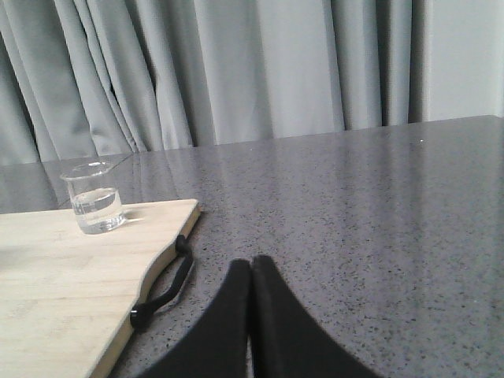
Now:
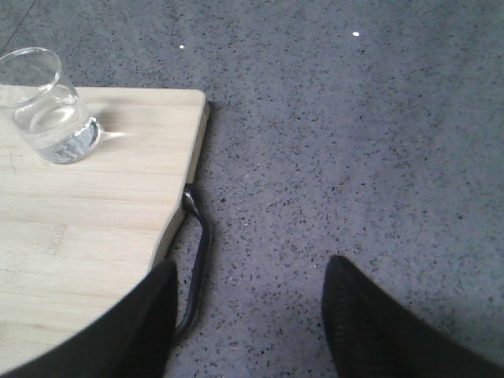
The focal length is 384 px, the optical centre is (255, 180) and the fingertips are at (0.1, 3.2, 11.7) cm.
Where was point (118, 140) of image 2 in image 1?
[135, 222]
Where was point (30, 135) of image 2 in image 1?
[80, 215]
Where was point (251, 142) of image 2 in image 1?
[227, 224]
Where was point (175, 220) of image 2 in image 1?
[169, 252]
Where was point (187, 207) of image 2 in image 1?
[178, 248]
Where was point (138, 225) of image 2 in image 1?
[142, 251]
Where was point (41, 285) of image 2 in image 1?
[68, 281]
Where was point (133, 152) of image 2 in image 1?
[145, 225]
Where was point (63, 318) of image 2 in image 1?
[81, 293]
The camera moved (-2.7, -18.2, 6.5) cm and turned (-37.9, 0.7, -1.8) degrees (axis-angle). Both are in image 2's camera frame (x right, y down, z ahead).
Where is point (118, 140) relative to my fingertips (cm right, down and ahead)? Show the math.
Same point in image 1: (135, 222)
Lens distortion: small
Corrected for the turn = (135, 222) rotated by (37.9, -0.7, 1.8) degrees = (112, -62)
Disparity in y = -62 - 140 = -202 px
Pixels from centre = -62 - 180 = -242 px
Depth = (focal length * move down - pixels from centre * move ahead) / disparity = (384 * (-18.2) - (-242) * 6.5) / (-202) = (-6988.8 - (-1573)) / (-202) = -5415.8 / (-202) = 26.8 cm
Right of the camera = (x - centre x) * depth / focal length = (118 - 255) * 26.8 / 384 = -9.6 cm
Down from the camera = (y - centre y) * depth / focal length = (140 - 180) * 26.8 / 384 = -2.8 cm
Offset = (right, down, depth) - fingertips = (-9.6, -2.8, 26.8) - (0.1, 3.2, 11.7) = (-9.7, -6.0, 15.1) cm
Would closing now pinch that exact spot? no
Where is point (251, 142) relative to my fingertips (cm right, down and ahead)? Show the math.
Same point in image 1: (227, 224)
Lens distortion: small
Corrected for the turn = (227, 224) rotated by (37.9, -0.7, 1.8) degrees = (220, -55)
Disparity in y = -55 - 142 = -197 px
Pixels from centre = -55 - 180 = -235 px
Depth = (focal length * move down - pixels from centre * move ahead) / disparity = (384 * (-18.2) - (-235) * 6.5) / (-197) = (-6988.8 - (-1527.5)) / (-197) = -5461.3 / (-197) = 27.7 cm
Right of the camera = (x - centre x) * depth / focal length = (251 - 255) * 27.7 / 384 = -0.3 cm
Down from the camera = (y - centre y) * depth / focal length = (142 - 180) * 27.7 / 384 = -2.7 cm
Offset = (right, down, depth) - fingertips = (-0.3, -2.7, 27.7) - (0.1, 3.2, 11.7) = (-0.4, -5.9, 16.0) cm
Would closing now pinch that exact spot? no
